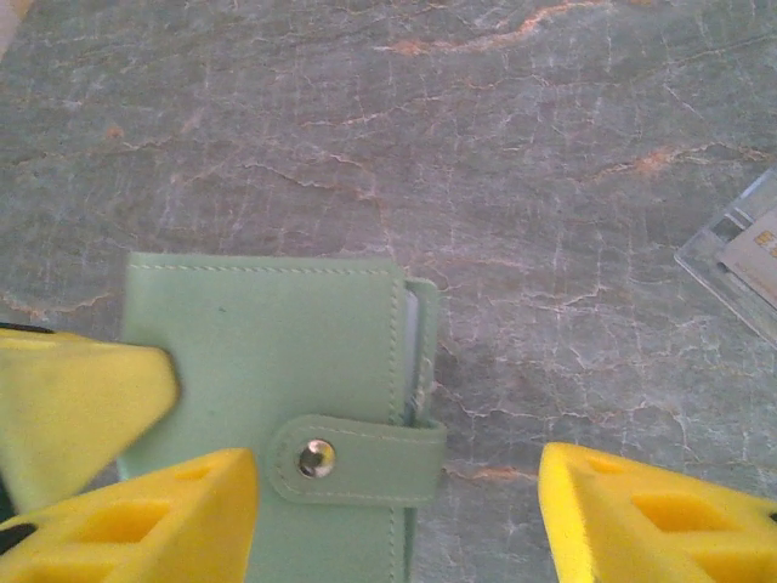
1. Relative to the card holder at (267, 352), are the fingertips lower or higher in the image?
In the image, the fingertips appear lower than the card holder at (267, 352).
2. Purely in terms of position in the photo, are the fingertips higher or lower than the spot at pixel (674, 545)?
The fingertips are higher in the photo.
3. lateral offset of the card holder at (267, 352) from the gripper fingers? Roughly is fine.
Estimate: 3cm to the left.
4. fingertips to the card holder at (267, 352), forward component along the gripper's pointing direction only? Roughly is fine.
Estimated 3cm.
